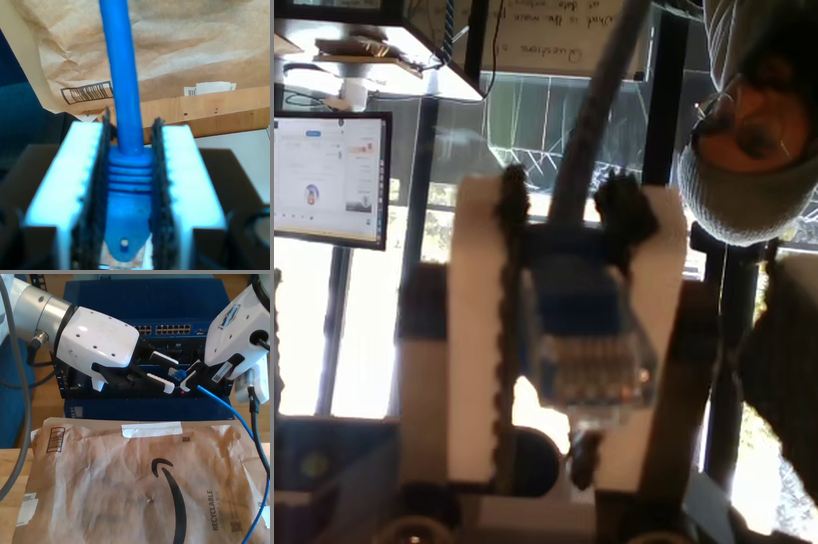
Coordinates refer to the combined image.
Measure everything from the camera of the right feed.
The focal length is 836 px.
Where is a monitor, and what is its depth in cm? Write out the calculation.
Position in the image: (313, 179)
Opposite edges: (308, 240), (312, 111)
Apparent size = √((312 - 308)² + (240 - 111)²) = 129 px
Real size ≈ 32.5 cm
Distance = focal length · real size / apparent size = 836 · 32.5 / 129 = 210.6 cm
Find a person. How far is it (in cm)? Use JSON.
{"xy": [781, 66], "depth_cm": 115.2}
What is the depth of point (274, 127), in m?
2.167
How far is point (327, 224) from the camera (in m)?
2.066
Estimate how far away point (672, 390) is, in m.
0.129
